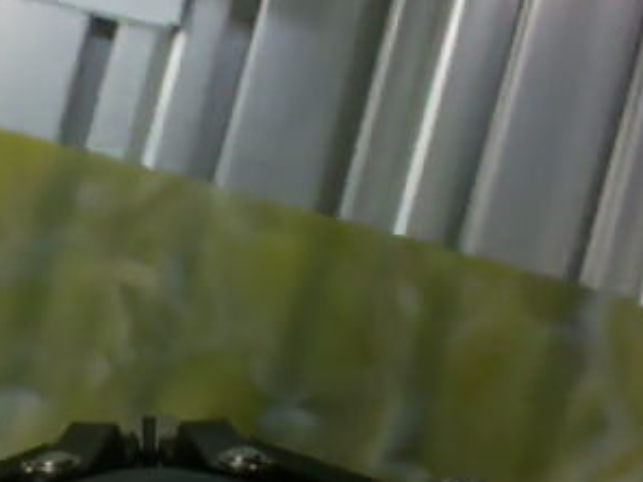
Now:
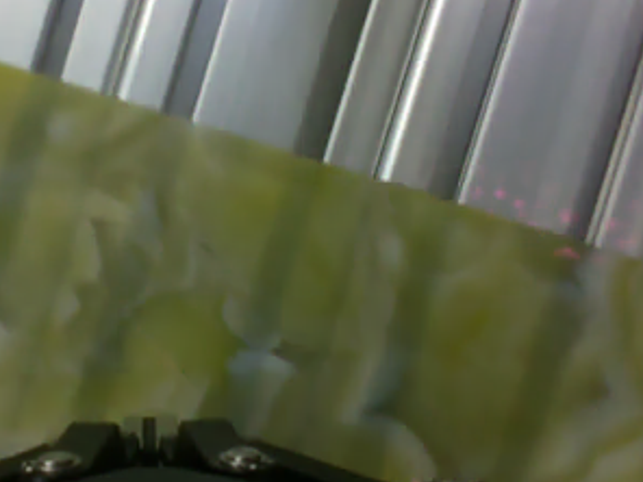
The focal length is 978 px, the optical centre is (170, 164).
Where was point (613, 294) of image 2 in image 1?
[609, 333]
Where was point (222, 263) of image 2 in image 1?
[249, 323]
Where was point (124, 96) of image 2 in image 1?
[149, 164]
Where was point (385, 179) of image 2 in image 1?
[400, 232]
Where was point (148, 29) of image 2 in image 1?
[169, 99]
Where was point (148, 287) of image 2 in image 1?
[179, 349]
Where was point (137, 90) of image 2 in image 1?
[161, 157]
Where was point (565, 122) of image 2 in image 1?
[560, 175]
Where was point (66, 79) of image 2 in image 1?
[91, 149]
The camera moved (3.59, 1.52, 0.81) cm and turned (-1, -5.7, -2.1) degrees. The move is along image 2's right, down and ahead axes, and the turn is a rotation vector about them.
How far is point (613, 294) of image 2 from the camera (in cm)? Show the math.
Match in image 1: (609, 333)
Lens distortion: small
Without the rotation = (609, 333) rotated by (1, 5.7, 2.1) degrees = (723, 342)
Shift in x = 723 - 613 = 110 px
Pixels from centre = 723 - 170 = 553 px
Depth = (focal length * move right - pixels from centre * move ahead) / shift = (978 * 3.59 - 553 * 0.81) / 110 = (3511.02 - 447.93) / 110 = 3063.09 / 110 = 27.8 cm
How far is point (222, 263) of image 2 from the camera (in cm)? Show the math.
Match in image 1: (249, 323)
Lens distortion: small
Without the rotation = (249, 323) rotated by (1, 5.7, 2.1) degrees = (342, 312)
Shift in x = 342 - 222 = 120 px
Pixels from centre = 342 - 170 = 172 px
Depth = (focal length * move right - pixels from centre * move ahead) / shift = (978 * 3.59 - 172 * 0.81) / 120 = (3511.02 - 139.32) / 120 = 3371.7 / 120 = 28.1 cm
